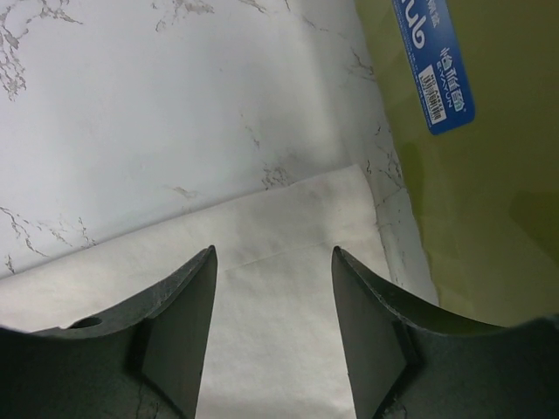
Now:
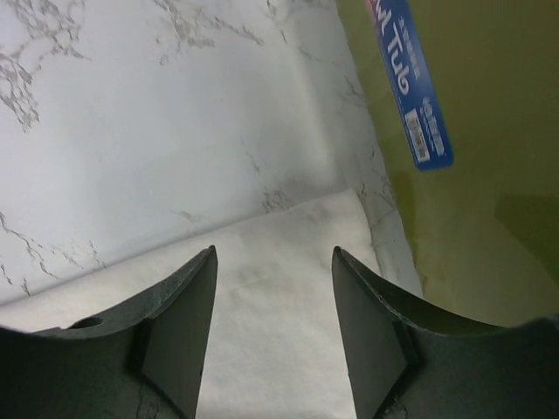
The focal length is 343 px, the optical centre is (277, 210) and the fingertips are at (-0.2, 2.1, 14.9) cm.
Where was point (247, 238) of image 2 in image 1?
[245, 216]
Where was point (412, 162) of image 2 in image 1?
[425, 127]
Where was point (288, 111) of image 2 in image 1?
[291, 83]
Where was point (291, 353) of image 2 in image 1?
[289, 338]
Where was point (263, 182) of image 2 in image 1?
[263, 158]
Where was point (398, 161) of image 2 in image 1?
[407, 132]
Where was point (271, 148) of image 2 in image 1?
[272, 122]
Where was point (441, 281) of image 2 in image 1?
[452, 257]
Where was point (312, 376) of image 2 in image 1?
[311, 363]
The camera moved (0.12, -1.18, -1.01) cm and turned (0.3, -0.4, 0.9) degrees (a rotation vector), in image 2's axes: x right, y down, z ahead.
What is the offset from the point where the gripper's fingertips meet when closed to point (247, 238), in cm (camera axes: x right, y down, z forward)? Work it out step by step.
Match in image 1: (245, 216)
Lens distortion: small
Corrected for the turn = (245, 216) rotated by (-0.3, 0.4, -0.9) degrees = (248, 218)
Shift in y = 218 - 238 = -20 px
Pixels from centre = 218 - 210 = 8 px
Depth = (focal length * move down - pixels from centre * move ahead) / shift = (343 * (-1.18) - 8 * (-1.01)) / (-20) = (-404.74 - (-8.08)) / (-20) = -396.66 / (-20) = 19.8 cm
Right of the camera = (x - centre x) * depth / focal length = (247 - 277) * 19.8 / 343 = -1.7 cm
Down from the camera = (y - centre y) * depth / focal length = (238 - 210) * 19.8 / 343 = 1.6 cm
From the fingertips = (right, down, depth) - fingertips = (-1.7, 1.6, 19.8) - (-0.2, 2.1, 14.9) = (-1.5, -0.5, 4.9) cm
Would the fingertips close on that exact spot? no
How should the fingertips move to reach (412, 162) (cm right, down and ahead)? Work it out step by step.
Match in image 1: (425, 127)
Lens distortion: small
Corrected for the turn = (425, 127) rotated by (-0.3, 0.4, -0.9) degrees = (426, 126)
Shift in y = 126 - 162 = -36 px
Pixels from centre = 126 - 210 = -84 px
Depth = (focal length * move down - pixels from centre * move ahead) / shift = (343 * (-1.18) - (-84) * (-1.01)) / (-36) = (-404.74 - 84.84) / (-36) = -489.58 / (-36) = 13.6 cm
Right of the camera = (x - centre x) * depth / focal length = (412 - 277) * 13.6 / 343 = 5.4 cm
Down from the camera = (y - centre y) * depth / focal length = (162 - 210) * 13.6 / 343 = -1.9 cm
From the fingertips = (right, down, depth) - fingertips = (5.4, -1.9, 13.6) - (-0.2, 2.1, 14.9) = (5.6, -4.0, -1.3) cm
Would the fingertips close on that exact spot? no
